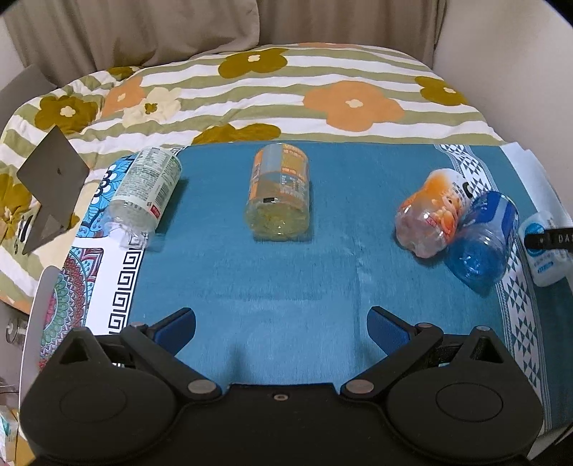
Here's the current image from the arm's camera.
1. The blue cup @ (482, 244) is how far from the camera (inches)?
7.4 in.
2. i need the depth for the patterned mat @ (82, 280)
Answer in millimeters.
257 mm.
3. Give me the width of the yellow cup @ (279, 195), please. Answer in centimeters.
5.5 cm.
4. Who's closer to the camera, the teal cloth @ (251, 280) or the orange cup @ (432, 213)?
The orange cup.
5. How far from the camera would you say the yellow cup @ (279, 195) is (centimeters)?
21.9 cm.
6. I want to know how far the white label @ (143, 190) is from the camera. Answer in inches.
9.5 in.
